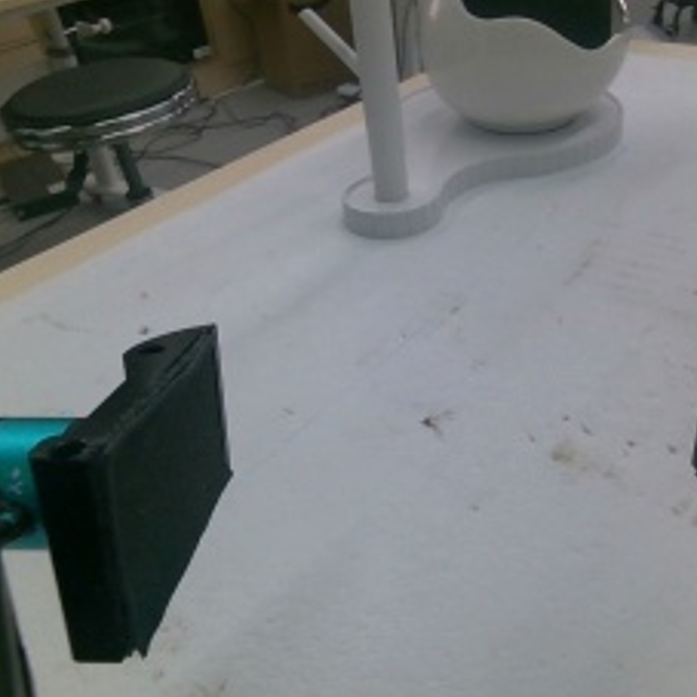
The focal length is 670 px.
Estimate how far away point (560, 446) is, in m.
0.241
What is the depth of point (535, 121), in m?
0.419
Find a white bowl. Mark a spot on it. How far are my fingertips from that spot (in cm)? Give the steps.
Where the fingertips would meet: at (462, 396), depth ≈ 11.2 cm
White bowl: at (517, 78), depth ≈ 39.4 cm
Forward = object depth − fingertip depth = 39.4 − 11.2 = 28.2 cm
Right of the fingertips ≈ 5.9 cm
Down from the fingertips ≈ -17.2 cm
Distance = √(forward² + right² + down²) = √(28.2² + 5.9² + (-17.2)²) = 33.6 cm
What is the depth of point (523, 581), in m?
0.200
